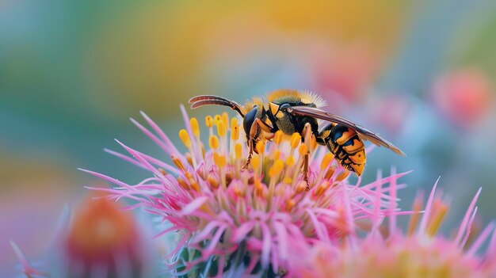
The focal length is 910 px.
[request] Would you say the wasp at 302,123 lies more than 0.04 m from where the camera is?
(A) No
(B) Yes
[reply] (B)
[request] Let me know the depth of the spot at 242,238.
(A) 0.033 m
(B) 0.071 m
(C) 0.015 m
[reply] (B)
[request] Please determine how far apart the spot at 293,181 and the wasp at 302,123 are.
[reply] 0.011 m
[request] How much distance separates the camera from the spot at 293,181?
(A) 0.172 m
(B) 0.079 m
[reply] (B)
[request] Tell me the distance from the camera to the spot at 226,134.
(A) 0.085 m
(B) 0.177 m
[reply] (A)
[request] distance camera the spot at 338,159
(A) 0.085 m
(B) 0.039 m
[reply] (A)
[request] Give me the direct distance from the spot at 242,238 to the spot at 338,159.
(A) 0.018 m
(B) 0.035 m
(C) 0.068 m
(D) 0.134 m
[reply] (A)
